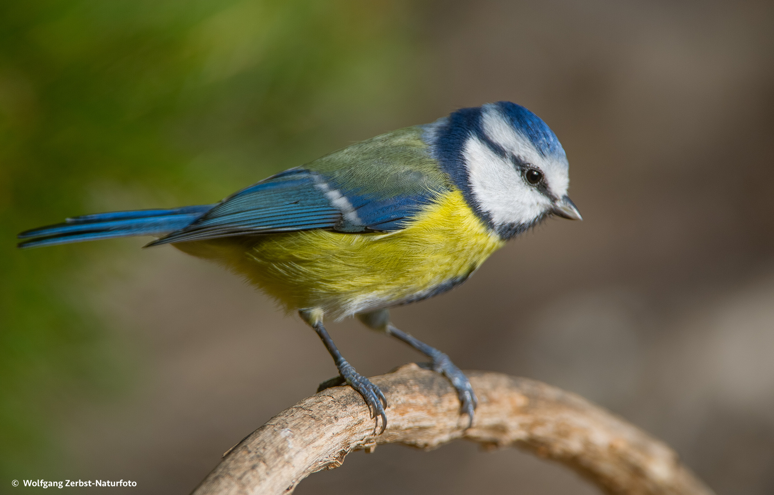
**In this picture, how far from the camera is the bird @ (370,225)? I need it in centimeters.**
17.1 cm

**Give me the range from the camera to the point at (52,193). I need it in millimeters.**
170 mm

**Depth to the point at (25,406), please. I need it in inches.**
6.7 in

